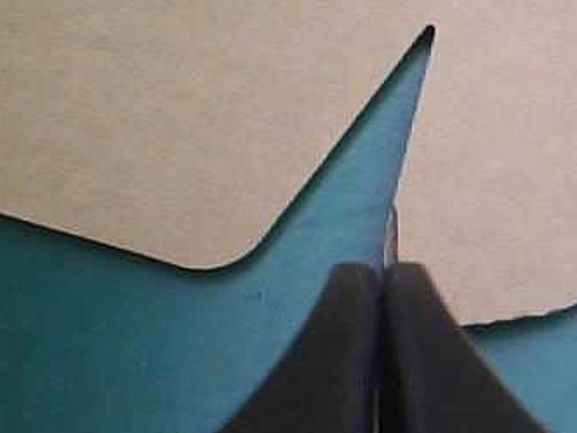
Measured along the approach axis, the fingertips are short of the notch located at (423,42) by 15.8 cm.
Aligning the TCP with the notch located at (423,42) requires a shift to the right.
